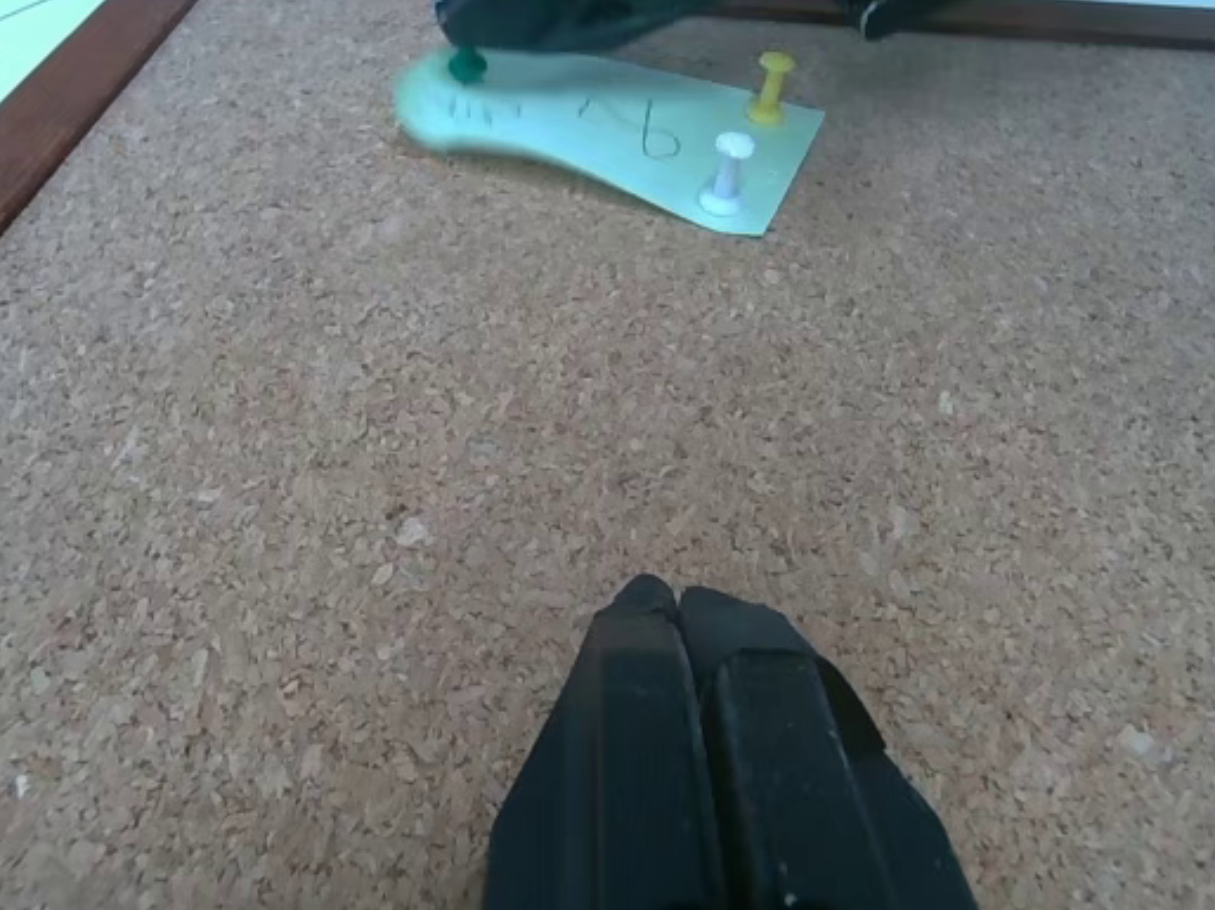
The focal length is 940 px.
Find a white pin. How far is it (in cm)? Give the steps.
Position in the image: (722, 197)
Endpoints: (716, 216), (736, 133)
Apparent size = sqrt((736 - 716)^2 + (216 - 133)^2) = 85 px
Actual size ≈ 1.4 cm
Distance = focal length * actual size / apparent size = 940 * 1.4 / 85 = 15.5 cm
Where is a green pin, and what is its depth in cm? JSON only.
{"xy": [469, 62], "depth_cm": 18.4}
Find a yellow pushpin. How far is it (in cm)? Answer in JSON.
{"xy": [778, 62], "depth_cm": 17.5}
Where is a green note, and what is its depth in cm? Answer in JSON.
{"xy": [632, 126], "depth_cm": 17.8}
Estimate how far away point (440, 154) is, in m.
0.172
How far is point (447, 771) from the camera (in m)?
0.096
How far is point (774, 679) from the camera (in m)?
0.076
